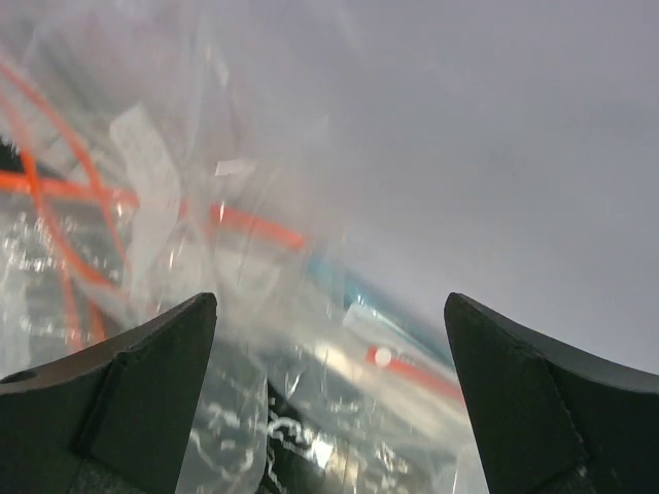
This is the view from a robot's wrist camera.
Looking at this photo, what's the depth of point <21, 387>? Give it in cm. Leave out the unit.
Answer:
6.8
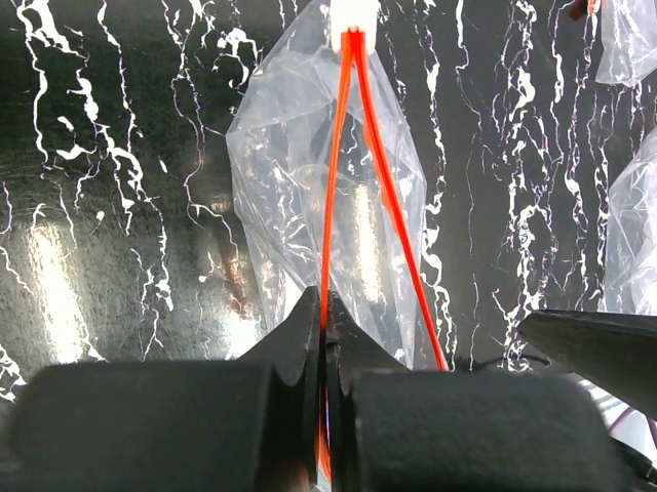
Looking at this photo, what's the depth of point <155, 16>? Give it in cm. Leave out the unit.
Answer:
29.3
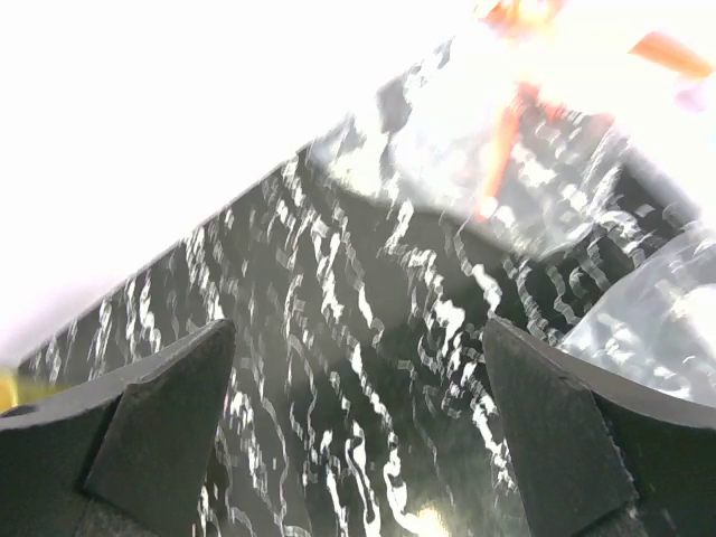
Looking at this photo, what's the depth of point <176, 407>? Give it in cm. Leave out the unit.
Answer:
10.4
